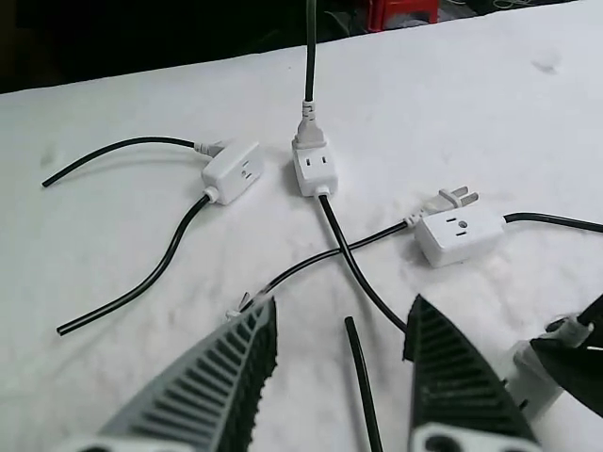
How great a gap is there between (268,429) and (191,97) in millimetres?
306

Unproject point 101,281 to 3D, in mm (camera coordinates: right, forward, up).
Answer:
(-130, 277, -35)

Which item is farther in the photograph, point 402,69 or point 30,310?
point 402,69

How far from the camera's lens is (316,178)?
30.6cm

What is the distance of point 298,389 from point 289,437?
24mm

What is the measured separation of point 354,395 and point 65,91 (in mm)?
397

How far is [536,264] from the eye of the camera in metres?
0.267

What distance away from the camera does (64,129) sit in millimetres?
383

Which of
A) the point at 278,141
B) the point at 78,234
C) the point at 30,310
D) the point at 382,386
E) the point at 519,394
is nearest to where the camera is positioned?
the point at 519,394

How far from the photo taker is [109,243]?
0.974ft

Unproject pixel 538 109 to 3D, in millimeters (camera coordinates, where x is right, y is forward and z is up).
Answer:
(200, 363, 100)

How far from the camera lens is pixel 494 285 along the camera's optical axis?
259mm

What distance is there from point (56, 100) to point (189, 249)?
0.809 feet

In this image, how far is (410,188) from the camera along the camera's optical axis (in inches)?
12.35

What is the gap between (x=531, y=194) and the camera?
0.304m

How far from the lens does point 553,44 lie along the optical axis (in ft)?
1.393

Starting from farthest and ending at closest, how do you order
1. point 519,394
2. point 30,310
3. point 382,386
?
point 30,310, point 382,386, point 519,394

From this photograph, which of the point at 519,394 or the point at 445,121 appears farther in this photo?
the point at 445,121

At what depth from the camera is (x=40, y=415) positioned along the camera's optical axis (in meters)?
0.225

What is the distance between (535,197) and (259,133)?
0.219 m

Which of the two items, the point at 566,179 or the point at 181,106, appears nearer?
the point at 566,179

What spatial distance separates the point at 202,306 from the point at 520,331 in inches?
7.31

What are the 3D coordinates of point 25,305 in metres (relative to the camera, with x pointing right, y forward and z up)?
(-0.174, 0.268, -0.049)
